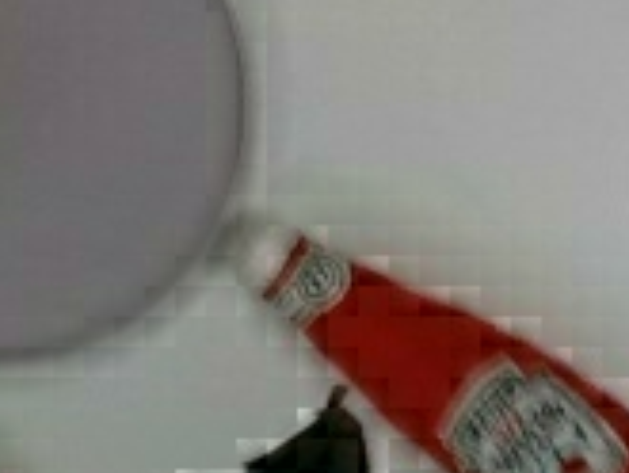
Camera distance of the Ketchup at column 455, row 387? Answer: 498 millimetres
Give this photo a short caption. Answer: Ketchup bottle beside a grey round object
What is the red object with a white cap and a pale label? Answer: A ketchup bottle
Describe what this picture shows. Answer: A red ketchup bottle with a white cap lies on a pale surface, with part of a large grey round object at the upper left and a dark pointed object at the bottom.
